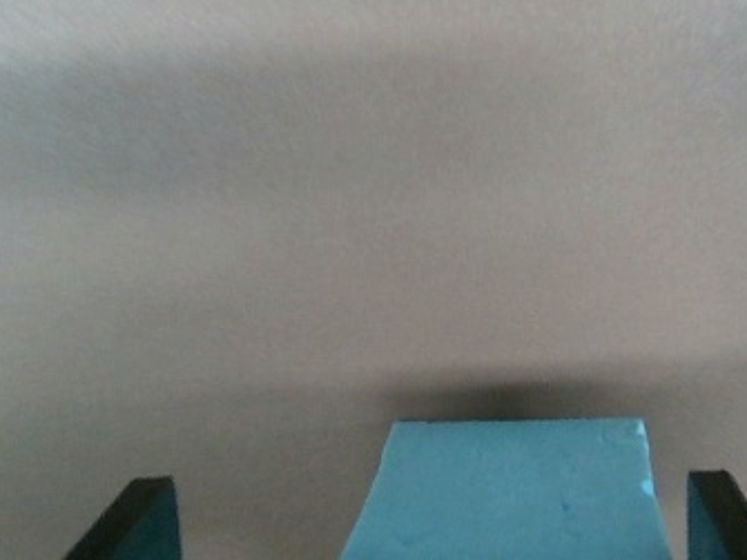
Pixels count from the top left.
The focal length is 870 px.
wrist frame vert delta from the gripper axis to the light blue block located at (509,556)	0.1 centimetres down.
the light blue block located at (509,556) horizontal offset from tool tip	1.3 centimetres to the right.
